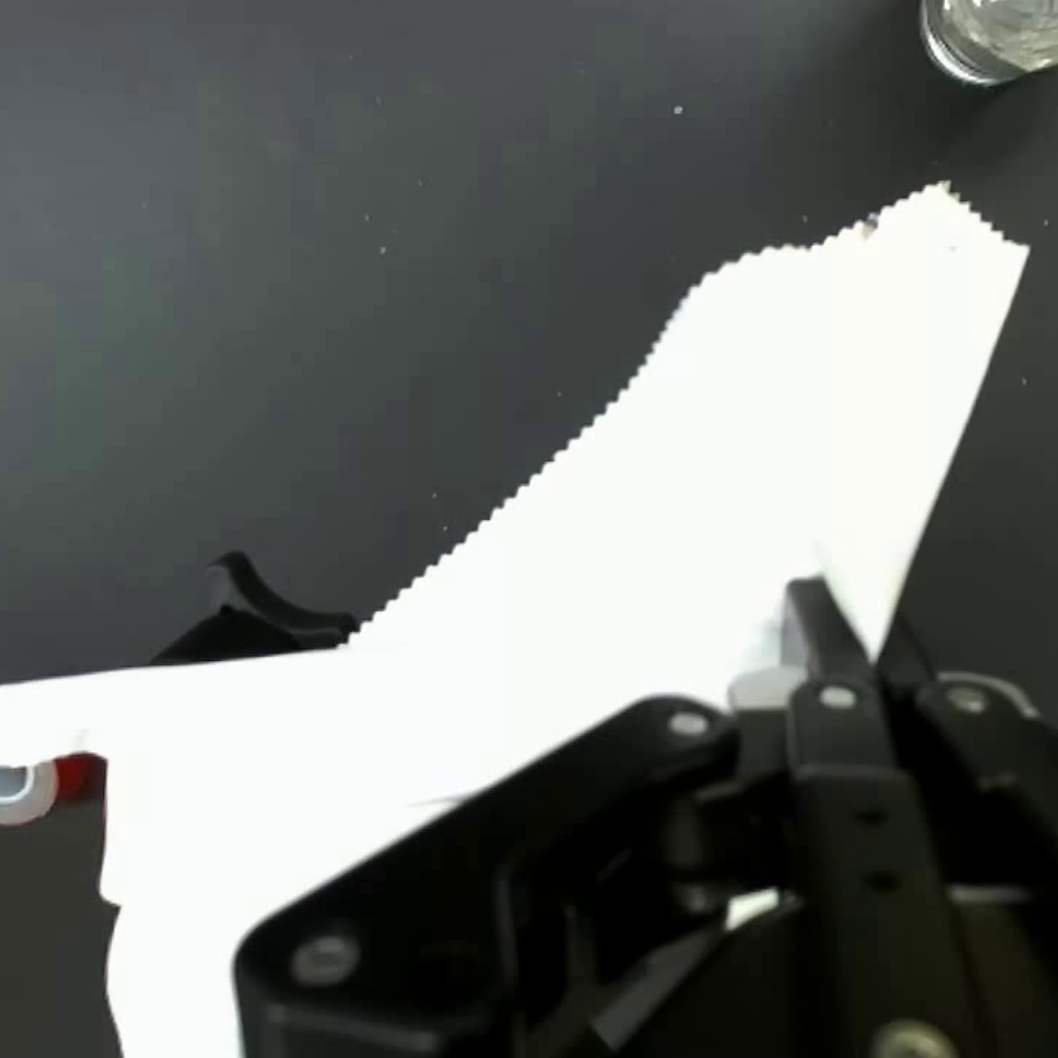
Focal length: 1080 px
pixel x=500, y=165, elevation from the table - 0.000 m
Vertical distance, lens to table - 0.416 m
